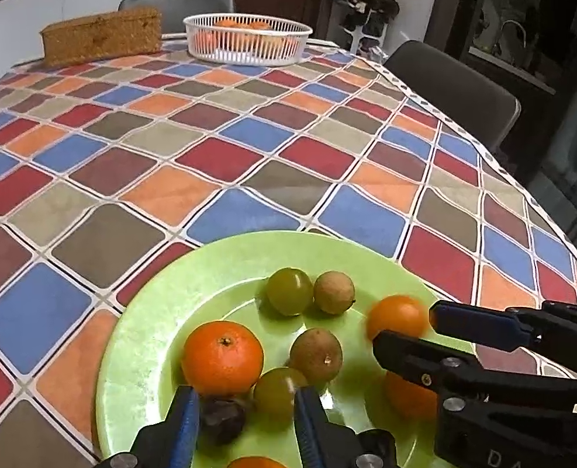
(1) Check whether the distance from the camera to the surface at (58, 85) exceeds 90 cm.
A: No
B: Yes
Solution: A
(2) which one closer to camera, the surface at (403, 415) or the surface at (527, 205)?
A: the surface at (527, 205)
B: the surface at (403, 415)
Solution: B
(3) If you measured from the camera, would the surface at (103, 84) or the surface at (252, 217) be closer?
A: the surface at (103, 84)
B: the surface at (252, 217)
Solution: B
(4) What's the depth to the surface at (354, 247)?
A: 15.9 cm
B: 25.1 cm
C: 10.1 cm
Solution: B
(5) Estimate the real-world distance between the surface at (403, 415) and the surface at (530, 303).
A: 42.3 cm
B: 20.4 cm
Solution: B
